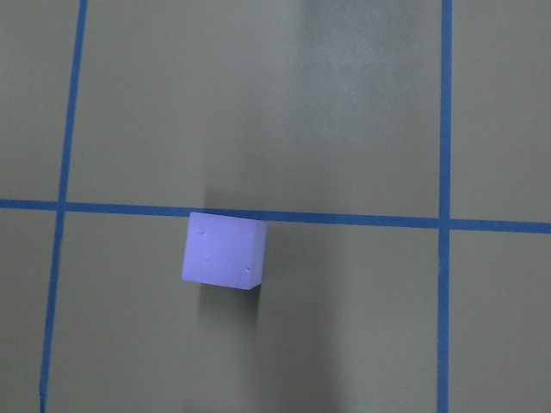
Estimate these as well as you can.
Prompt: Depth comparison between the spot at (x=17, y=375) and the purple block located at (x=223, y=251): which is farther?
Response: spot at (x=17, y=375)

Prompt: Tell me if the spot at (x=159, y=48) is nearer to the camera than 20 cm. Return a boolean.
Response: False

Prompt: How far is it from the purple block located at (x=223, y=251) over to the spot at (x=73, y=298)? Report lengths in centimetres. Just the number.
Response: 20.8

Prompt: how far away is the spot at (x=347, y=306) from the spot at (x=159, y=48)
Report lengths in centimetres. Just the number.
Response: 36.0

